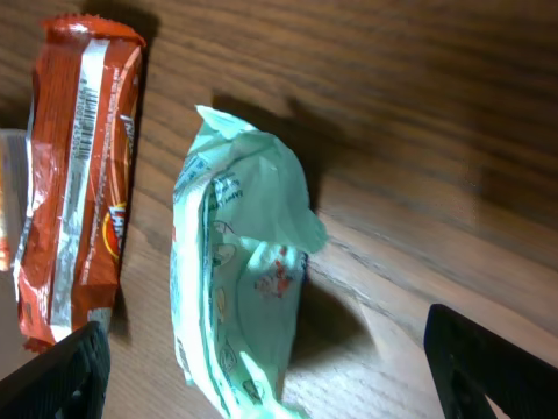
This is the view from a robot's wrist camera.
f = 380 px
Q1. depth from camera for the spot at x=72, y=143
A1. 16.1 centimeters from the camera.

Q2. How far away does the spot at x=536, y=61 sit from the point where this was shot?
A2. Close to 11.5 centimeters.

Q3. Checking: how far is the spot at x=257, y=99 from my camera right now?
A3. The camera is 15.1 centimeters from the spot at x=257, y=99.

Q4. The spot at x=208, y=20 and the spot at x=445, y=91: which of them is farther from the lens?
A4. Probably the spot at x=208, y=20.

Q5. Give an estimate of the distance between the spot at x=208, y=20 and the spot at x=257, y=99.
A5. It comes to 4.0 centimeters.

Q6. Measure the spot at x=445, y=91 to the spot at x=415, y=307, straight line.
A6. ~7.5 centimeters

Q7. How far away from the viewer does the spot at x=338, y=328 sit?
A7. Maybe 15.2 centimeters.

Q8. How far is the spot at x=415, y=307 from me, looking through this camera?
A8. Around 13.9 centimeters.

